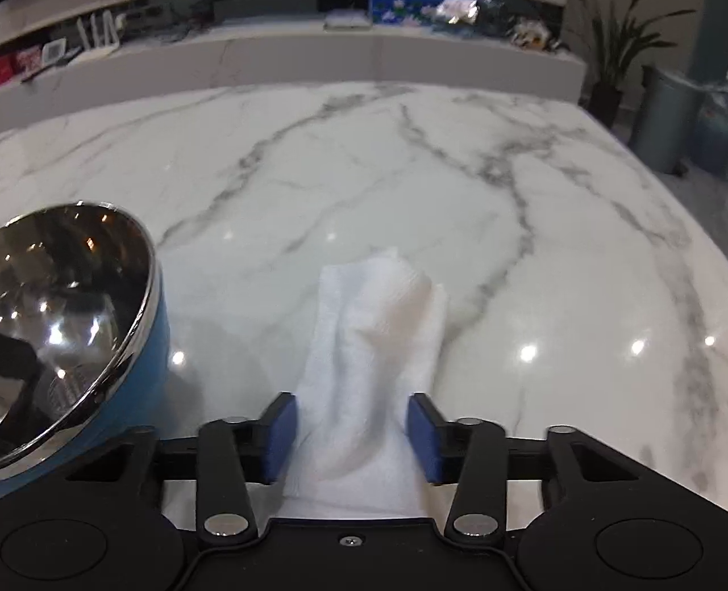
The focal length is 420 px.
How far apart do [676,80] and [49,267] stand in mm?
1737

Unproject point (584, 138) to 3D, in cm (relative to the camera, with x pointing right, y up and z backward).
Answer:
(24.1, 17.1, -39.8)

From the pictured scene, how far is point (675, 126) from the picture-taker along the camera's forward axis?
1.173 meters

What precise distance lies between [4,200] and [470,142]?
437 mm

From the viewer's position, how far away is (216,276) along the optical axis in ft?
0.727

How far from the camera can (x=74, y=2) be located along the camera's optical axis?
106.0 centimetres

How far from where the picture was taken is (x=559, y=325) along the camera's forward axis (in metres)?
0.208

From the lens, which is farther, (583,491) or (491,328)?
(491,328)

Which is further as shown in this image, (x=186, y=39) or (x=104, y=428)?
(x=186, y=39)

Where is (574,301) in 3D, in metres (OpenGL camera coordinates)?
(0.119, -0.003, -0.221)

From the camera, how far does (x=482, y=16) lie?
1.203 metres

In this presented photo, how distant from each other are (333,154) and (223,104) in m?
0.177

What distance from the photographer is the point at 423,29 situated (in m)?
1.232

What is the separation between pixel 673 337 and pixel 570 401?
0.319 ft

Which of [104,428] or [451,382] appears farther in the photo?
[451,382]

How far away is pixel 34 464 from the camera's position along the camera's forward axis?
0.239ft

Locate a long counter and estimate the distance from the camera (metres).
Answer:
(298, 56), 1.178 metres

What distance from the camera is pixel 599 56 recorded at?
1.247m

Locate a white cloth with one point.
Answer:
[372,363]
